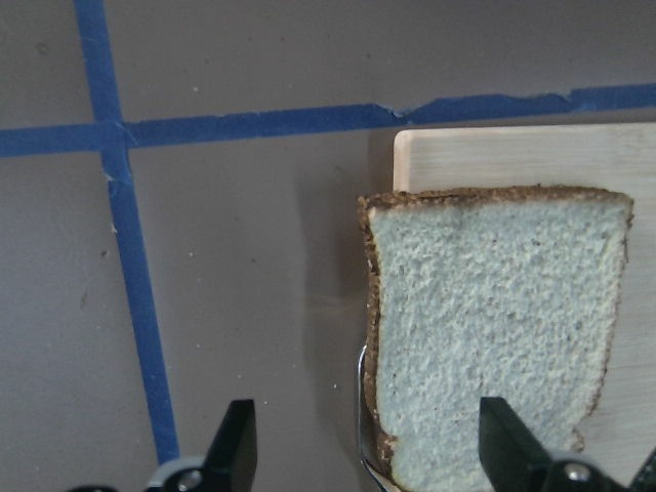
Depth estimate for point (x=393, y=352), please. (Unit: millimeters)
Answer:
186 mm
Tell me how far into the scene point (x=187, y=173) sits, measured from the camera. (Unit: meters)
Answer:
0.187 m
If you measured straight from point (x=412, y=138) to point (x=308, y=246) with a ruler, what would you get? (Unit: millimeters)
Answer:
61 mm
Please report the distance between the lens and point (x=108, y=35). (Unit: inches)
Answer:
6.8 in
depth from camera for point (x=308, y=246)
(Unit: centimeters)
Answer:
20.1 cm
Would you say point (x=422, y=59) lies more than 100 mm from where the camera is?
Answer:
yes
